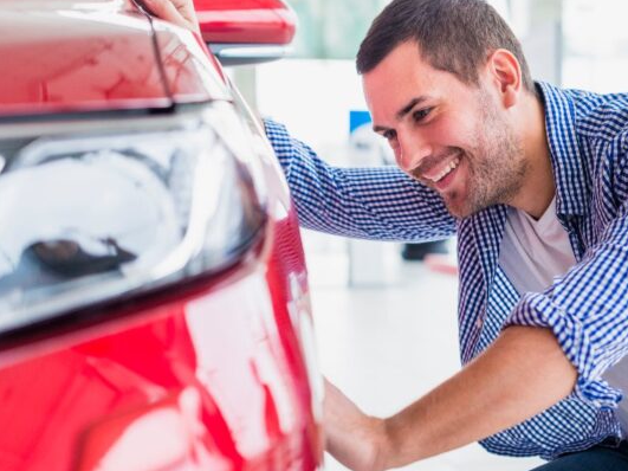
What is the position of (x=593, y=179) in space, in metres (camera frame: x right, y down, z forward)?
(0.39, -0.08, 1.39)

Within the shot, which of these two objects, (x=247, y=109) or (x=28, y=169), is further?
(x=247, y=109)

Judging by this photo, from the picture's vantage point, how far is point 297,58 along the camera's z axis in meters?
9.07

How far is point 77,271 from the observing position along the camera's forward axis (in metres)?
0.55

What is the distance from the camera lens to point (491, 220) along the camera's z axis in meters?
1.59

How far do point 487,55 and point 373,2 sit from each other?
316 inches

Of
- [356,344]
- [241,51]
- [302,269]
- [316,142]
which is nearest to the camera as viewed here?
[302,269]

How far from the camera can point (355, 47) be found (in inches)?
363

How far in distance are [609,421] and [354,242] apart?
4724 mm

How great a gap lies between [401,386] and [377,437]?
2.31m

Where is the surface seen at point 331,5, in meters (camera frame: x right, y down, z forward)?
(0.16, -2.11, 9.14)

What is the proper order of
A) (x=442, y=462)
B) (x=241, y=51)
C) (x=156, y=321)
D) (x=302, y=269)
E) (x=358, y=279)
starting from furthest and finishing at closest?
1. (x=358, y=279)
2. (x=442, y=462)
3. (x=241, y=51)
4. (x=302, y=269)
5. (x=156, y=321)

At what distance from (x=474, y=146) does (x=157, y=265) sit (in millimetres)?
986

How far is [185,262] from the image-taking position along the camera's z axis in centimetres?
58

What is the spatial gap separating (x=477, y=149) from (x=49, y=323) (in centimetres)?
104

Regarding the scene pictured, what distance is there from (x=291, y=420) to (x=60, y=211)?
182 mm

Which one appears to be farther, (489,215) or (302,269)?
(489,215)

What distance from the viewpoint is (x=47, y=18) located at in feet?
2.16

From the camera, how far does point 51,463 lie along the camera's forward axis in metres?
0.50

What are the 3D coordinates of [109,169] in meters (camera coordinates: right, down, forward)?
(-0.12, -0.04, 0.57)

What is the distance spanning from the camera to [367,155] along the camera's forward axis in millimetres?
6534

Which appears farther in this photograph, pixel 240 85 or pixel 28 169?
pixel 240 85

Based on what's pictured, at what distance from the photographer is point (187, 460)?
21.1 inches
